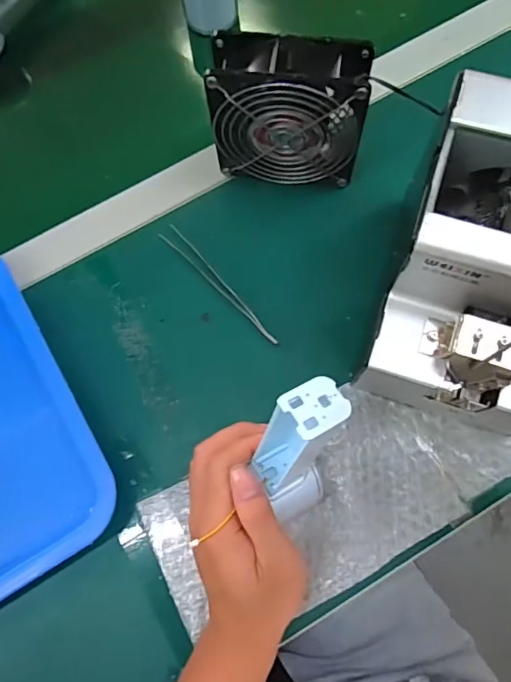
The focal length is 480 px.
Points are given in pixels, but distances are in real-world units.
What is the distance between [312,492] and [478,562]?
0.914m

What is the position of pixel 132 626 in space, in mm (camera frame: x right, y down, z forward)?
(-94, 219, 372)

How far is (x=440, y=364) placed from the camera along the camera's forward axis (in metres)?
0.311

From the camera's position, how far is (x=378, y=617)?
18.79 inches

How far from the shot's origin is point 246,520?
28.8 centimetres

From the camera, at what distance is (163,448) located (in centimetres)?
38.4

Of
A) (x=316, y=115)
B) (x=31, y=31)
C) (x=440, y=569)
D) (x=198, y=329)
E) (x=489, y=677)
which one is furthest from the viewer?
(x=440, y=569)

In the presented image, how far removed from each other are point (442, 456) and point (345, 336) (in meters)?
0.119

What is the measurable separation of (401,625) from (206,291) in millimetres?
379

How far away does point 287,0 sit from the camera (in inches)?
47.17

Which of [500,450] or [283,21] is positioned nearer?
[500,450]

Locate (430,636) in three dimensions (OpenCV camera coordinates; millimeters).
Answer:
(174, 294, 482)

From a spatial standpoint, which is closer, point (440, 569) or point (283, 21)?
point (440, 569)

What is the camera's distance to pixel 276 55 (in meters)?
0.337

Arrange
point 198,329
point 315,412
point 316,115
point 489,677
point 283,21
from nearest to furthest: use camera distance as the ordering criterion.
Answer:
point 315,412, point 316,115, point 198,329, point 489,677, point 283,21

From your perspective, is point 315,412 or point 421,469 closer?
point 315,412

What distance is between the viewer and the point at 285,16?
122.0cm

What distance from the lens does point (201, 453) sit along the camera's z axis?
318 mm

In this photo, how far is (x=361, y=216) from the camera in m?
0.429

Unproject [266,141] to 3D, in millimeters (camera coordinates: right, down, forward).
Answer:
(9, -162, 393)

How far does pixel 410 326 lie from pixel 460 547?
36.97 inches

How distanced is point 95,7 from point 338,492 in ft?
2.058

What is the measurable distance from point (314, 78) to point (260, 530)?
30.2cm
